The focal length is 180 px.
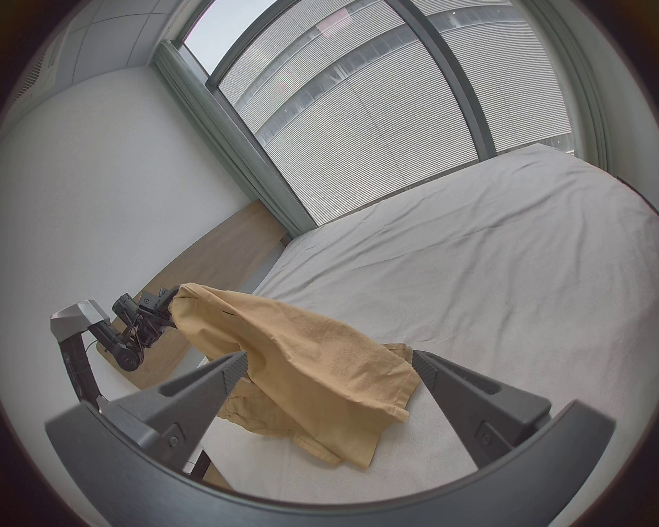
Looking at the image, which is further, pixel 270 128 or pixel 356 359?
pixel 270 128

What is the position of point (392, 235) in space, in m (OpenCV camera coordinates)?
(0.253, -0.114, 0.689)

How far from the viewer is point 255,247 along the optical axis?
1273 millimetres

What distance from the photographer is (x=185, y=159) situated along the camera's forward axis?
1.01 m

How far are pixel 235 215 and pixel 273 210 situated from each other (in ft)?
1.08

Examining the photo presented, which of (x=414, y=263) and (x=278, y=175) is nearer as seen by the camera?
(x=414, y=263)

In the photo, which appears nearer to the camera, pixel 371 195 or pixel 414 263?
pixel 414 263

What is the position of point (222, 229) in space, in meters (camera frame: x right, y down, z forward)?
(-0.736, -0.237, 1.100)

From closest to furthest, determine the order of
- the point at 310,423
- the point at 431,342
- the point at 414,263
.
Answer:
1. the point at 310,423
2. the point at 431,342
3. the point at 414,263

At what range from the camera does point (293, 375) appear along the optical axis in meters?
0.26

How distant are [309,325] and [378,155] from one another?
46.71 inches

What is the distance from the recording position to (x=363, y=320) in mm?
446

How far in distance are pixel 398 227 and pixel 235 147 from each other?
130.5 cm

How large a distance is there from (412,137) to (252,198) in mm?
1330

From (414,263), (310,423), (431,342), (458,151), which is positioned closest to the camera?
(310,423)

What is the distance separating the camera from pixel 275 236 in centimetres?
144.7

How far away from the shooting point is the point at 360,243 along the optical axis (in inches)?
31.36

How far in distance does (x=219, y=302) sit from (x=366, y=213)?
101.1cm

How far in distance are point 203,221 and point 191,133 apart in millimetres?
845

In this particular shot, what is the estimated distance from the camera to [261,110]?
41.73 inches

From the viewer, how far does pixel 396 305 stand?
42.2 centimetres

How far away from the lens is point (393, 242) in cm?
64.6

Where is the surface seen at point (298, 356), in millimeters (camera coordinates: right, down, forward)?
(-49, 146, 261)
